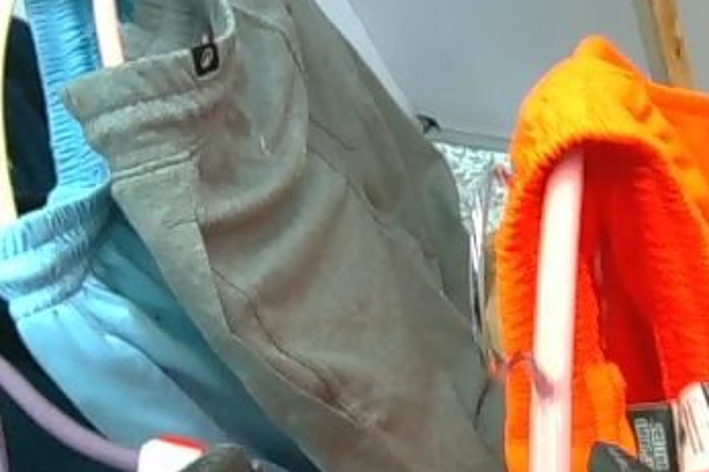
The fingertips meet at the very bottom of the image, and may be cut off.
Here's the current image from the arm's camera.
gap fingertips the orange fabric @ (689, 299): 164 millimeters
